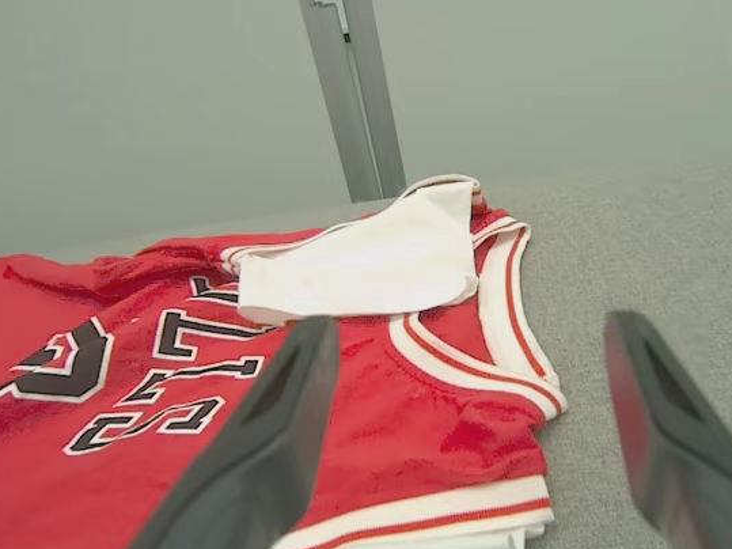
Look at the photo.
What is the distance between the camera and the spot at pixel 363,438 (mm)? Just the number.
271

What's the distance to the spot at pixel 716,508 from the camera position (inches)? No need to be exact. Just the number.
3

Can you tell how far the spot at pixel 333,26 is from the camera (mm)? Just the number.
679

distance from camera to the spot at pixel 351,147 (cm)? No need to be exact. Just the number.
75

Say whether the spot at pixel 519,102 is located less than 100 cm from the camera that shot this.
Yes.

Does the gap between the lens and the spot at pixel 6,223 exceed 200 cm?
No.

